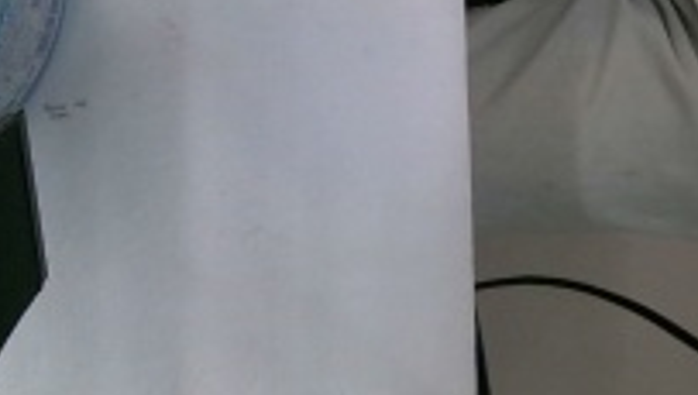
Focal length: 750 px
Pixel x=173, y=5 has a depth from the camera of 27.8 cm.
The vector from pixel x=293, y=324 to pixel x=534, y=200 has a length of 20.5 cm.
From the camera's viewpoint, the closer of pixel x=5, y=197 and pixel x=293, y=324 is pixel x=5, y=197.
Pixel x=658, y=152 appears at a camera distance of 43.6 cm.
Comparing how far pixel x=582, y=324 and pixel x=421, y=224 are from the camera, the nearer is pixel x=421, y=224.
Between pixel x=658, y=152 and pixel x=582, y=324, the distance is 69.0 cm.
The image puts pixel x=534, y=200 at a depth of 46.0 cm.
